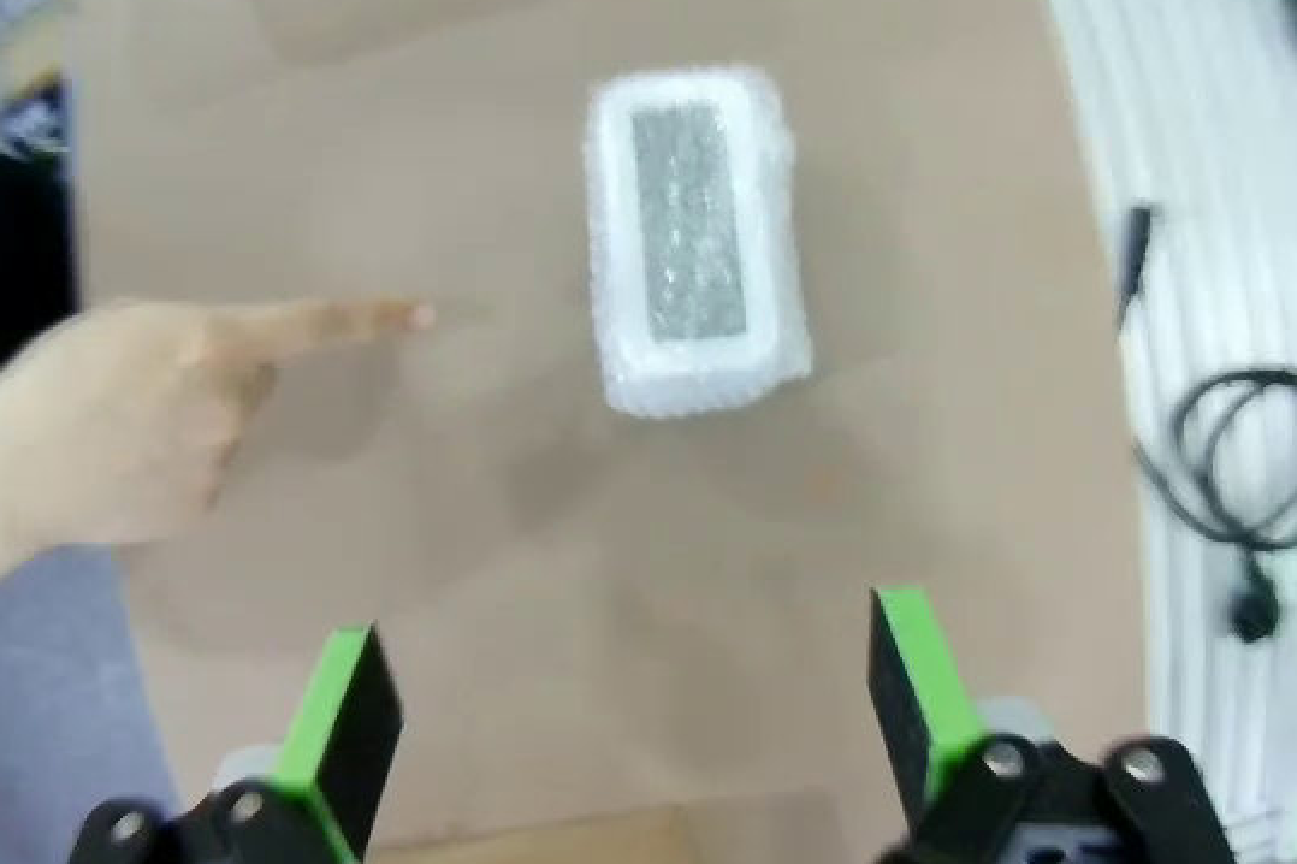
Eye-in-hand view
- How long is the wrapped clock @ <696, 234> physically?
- It's about 153 mm long.
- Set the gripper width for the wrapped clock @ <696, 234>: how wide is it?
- 87 mm
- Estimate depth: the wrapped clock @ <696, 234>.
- It's about 366 mm away.
